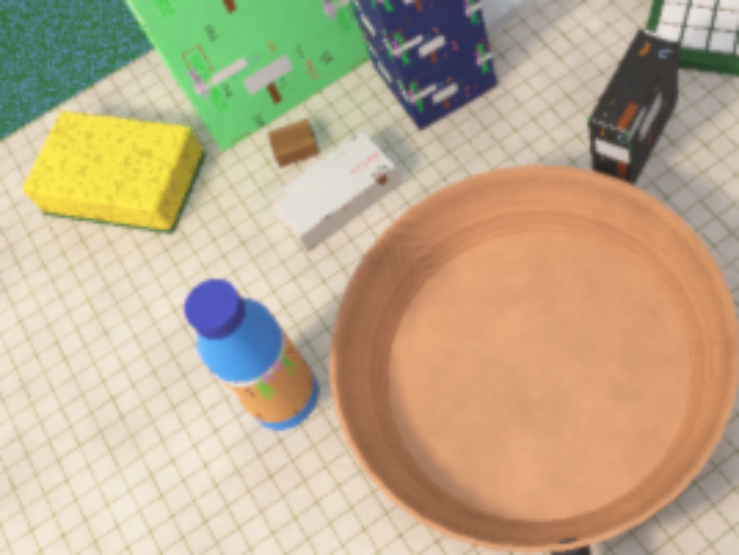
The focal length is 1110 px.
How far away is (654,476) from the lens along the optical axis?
24.96 inches

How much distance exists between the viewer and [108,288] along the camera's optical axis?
2.585 ft

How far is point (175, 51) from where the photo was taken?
718 millimetres

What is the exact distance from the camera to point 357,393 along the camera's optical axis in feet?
2.23

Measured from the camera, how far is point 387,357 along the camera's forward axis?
711mm

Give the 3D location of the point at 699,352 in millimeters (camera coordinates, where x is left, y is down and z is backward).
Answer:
(-196, 45, -659)

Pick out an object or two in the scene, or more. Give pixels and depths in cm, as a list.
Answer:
- box (335,191): 75.3 cm

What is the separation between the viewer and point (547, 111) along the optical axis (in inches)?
30.41

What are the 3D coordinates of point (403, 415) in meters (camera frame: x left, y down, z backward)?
(-0.022, 0.083, -0.694)

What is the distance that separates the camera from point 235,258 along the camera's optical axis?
0.78m

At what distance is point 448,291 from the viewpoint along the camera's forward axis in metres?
0.72
